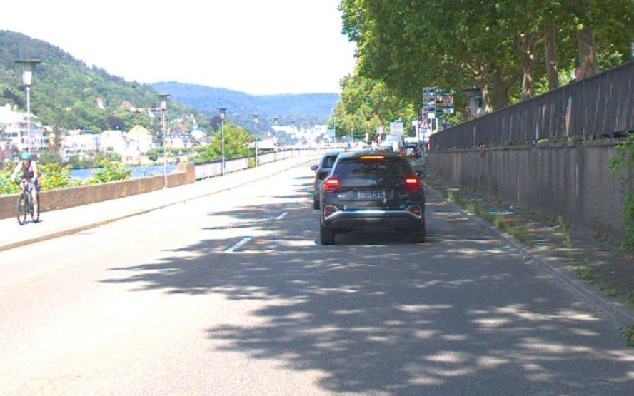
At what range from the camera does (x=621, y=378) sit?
25.5 feet

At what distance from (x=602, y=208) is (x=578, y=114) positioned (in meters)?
3.14

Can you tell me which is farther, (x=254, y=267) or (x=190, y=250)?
(x=190, y=250)

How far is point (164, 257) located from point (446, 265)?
16.4ft

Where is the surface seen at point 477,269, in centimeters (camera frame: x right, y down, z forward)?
(208, 88, 1484)

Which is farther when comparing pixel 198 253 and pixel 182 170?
pixel 182 170

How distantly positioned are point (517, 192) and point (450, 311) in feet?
54.7

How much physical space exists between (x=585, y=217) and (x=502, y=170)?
486 inches

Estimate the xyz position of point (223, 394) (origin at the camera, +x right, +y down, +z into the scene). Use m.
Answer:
(-0.60, 1.21, 7.59)

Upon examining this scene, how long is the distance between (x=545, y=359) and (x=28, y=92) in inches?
1063

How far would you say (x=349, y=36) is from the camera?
76722mm

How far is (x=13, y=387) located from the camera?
797 centimetres

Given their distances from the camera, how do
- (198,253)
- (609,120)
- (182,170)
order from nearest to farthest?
1. (609,120)
2. (198,253)
3. (182,170)

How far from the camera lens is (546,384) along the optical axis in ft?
24.9

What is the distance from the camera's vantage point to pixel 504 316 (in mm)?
10693

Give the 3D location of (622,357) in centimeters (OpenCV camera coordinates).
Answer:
(227, 113, 848)

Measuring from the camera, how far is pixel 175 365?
8756mm

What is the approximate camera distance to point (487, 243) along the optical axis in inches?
756

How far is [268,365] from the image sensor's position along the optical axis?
852 cm

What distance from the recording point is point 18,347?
32.4ft

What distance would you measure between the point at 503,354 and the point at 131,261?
10.2 meters

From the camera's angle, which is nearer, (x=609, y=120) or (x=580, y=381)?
(x=580, y=381)

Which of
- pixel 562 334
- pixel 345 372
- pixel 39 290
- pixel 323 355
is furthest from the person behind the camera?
pixel 39 290
